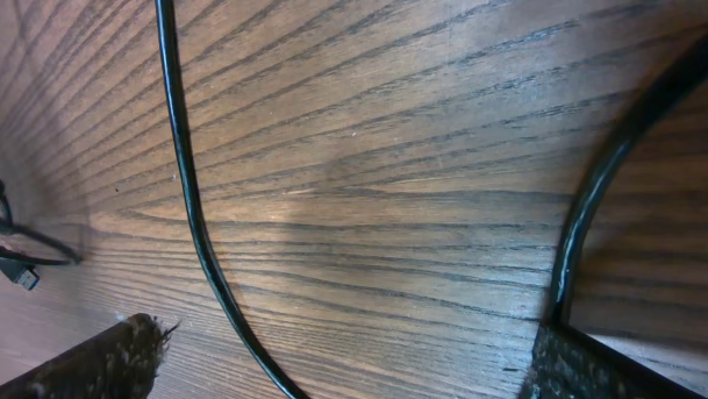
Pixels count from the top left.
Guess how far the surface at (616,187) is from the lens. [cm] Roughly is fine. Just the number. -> 8
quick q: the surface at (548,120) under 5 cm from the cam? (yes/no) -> no
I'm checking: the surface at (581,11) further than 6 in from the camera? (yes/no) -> no
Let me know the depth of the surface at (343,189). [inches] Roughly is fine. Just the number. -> 5
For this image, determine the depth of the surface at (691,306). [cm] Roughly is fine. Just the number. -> 8
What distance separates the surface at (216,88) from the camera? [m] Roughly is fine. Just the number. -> 0.13
